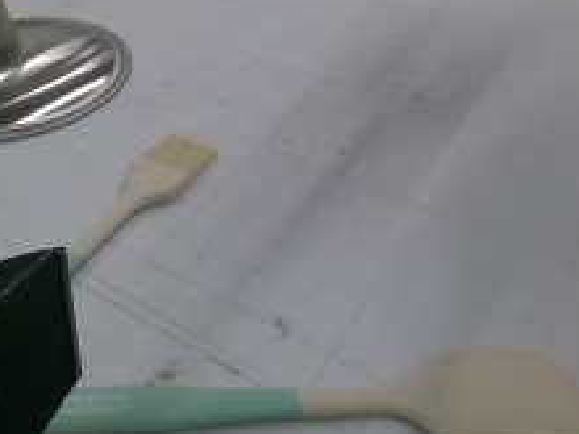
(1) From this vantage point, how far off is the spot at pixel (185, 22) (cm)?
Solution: approx. 42.3cm
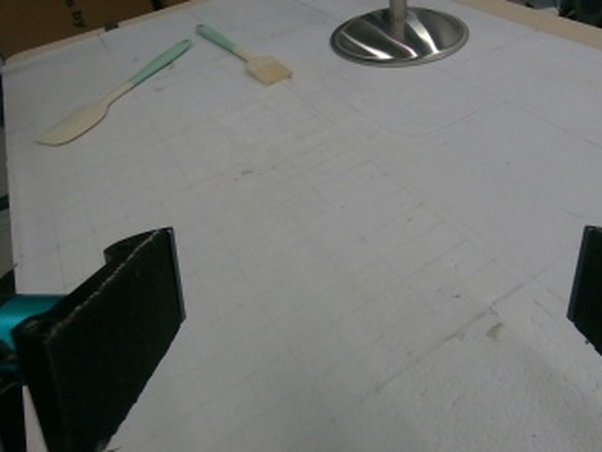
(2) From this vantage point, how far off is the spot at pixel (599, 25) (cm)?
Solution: approx. 128.0cm
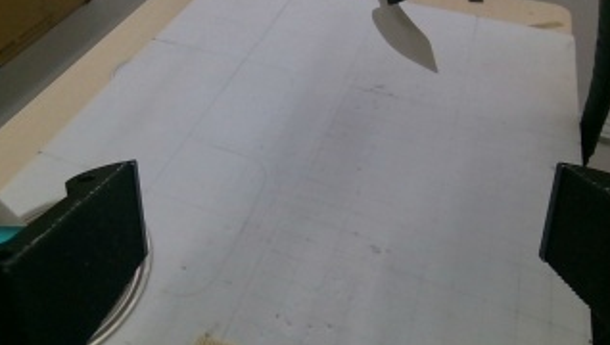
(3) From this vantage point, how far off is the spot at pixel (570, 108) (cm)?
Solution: approx. 44.3cm
